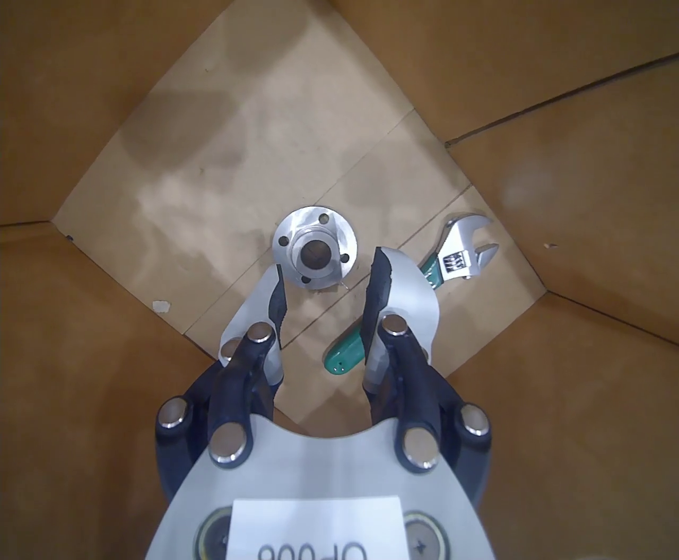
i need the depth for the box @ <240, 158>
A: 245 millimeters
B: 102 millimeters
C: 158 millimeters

C

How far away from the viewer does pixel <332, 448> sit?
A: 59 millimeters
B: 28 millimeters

A

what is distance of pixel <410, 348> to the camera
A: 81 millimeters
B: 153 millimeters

A

